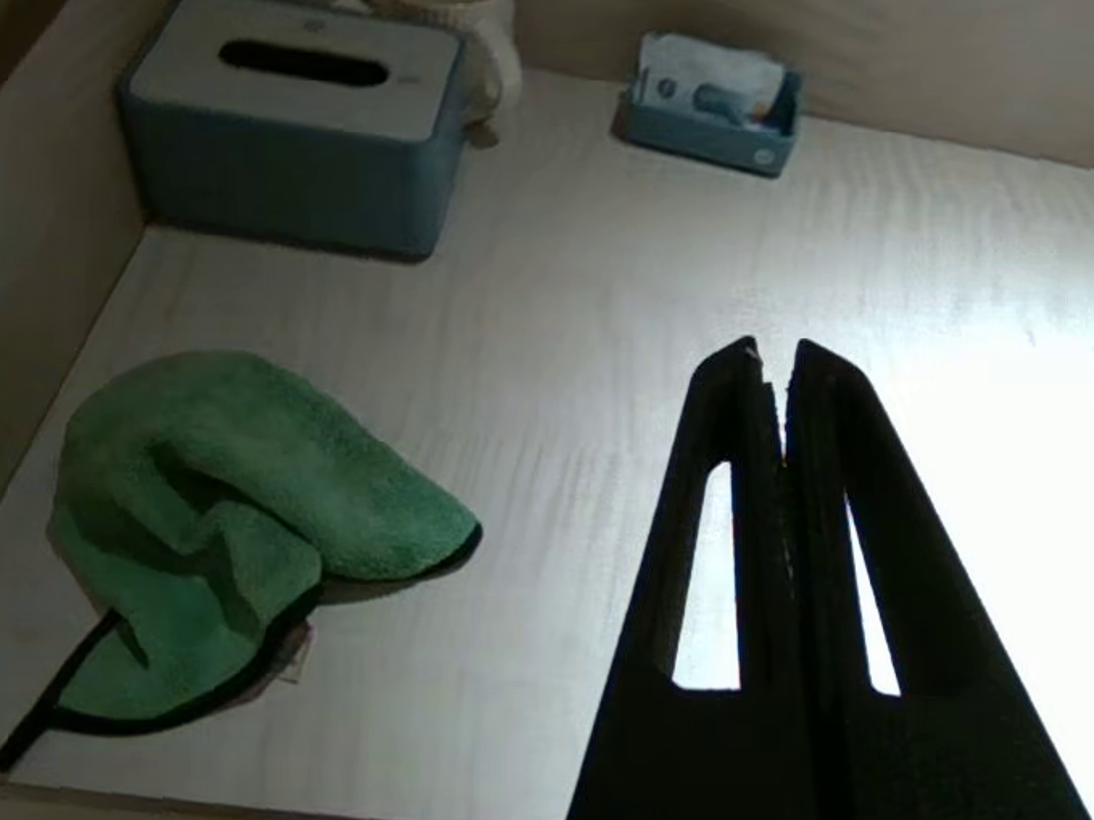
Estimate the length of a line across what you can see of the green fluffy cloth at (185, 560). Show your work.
True size ≈ 14.3 cm
Opposite edges: (89, 400), (257, 679)
Size in pixels = √((257 − 89)² + (679 − 400)²) = 326 px
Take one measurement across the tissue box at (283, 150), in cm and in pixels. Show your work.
True size ≈ 13.2 cm
Opposite edges: (269, 236), (309, 6)
Size in pixels = √((309 − 269)² + (236 − 6)²) = 233 px
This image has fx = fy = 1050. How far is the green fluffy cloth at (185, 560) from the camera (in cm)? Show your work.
Depth = focal length × true size ÷ size in pixels = 1050 × 14.3 ÷ 326 = 46.1 cm
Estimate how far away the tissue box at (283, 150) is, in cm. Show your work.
Depth = focal length × true size ÷ size in pixels = 1050 × 13.2 ÷ 233 = 59.5 cm
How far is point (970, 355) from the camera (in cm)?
64.9
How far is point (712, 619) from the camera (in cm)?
49.2
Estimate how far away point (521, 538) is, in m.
0.513
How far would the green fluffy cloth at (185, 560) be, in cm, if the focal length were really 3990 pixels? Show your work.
Depth = focal length × true size ÷ size in pixels = 3990 × 14.3 ÷ 326 = 175.0 cm
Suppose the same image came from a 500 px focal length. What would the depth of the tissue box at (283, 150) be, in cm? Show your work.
Depth = focal length × true size ÷ size in pixels = 500 × 13.2 ÷ 233 = 28.3 cm
